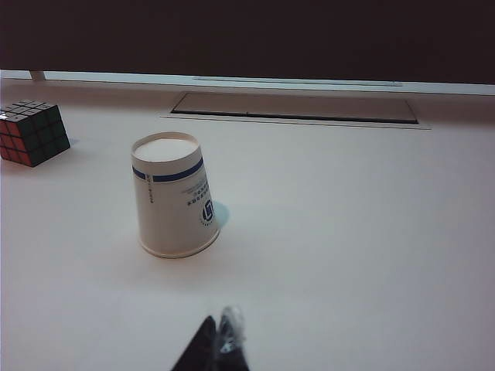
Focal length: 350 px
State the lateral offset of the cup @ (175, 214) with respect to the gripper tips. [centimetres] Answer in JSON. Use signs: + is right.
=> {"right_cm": -5.5}
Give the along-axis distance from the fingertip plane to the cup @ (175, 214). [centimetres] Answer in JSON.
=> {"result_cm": 16.2}
